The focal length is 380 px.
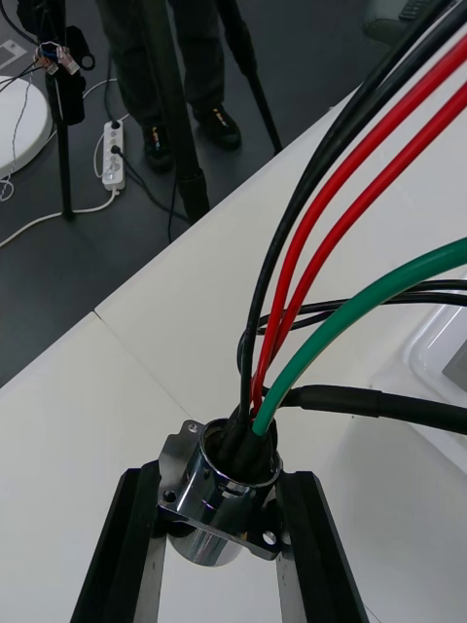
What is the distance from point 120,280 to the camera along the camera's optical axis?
119.3 cm

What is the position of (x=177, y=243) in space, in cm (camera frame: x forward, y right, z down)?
(43.6, -6.0, -7.5)

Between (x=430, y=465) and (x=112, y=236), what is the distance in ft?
3.776

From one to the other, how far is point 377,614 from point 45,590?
0.872 ft

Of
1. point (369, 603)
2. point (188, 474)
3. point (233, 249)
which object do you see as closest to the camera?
point (188, 474)

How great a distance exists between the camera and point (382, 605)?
292 mm

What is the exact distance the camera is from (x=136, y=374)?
1.240ft

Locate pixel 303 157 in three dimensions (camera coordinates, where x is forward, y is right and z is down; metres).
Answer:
(0.472, 0.090, -0.190)

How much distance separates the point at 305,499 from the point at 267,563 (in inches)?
10.50

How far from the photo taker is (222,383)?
1.212 ft

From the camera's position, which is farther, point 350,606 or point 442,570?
point 442,570

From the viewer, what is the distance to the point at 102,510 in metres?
0.331

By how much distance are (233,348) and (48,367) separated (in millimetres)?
190

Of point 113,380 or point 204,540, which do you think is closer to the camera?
point 204,540

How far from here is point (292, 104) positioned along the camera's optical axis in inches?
55.00

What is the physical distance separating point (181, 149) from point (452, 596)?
660 millimetres

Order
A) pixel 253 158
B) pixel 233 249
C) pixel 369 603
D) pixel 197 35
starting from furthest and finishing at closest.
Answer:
pixel 253 158 → pixel 197 35 → pixel 233 249 → pixel 369 603

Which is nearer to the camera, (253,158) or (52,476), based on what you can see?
(52,476)

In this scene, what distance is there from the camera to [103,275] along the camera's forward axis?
47.49 inches

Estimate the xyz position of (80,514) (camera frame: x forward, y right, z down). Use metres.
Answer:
(0.331, -0.131, 0.179)

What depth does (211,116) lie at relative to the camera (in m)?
1.283

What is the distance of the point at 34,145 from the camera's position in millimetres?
1364

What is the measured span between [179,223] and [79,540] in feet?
3.470
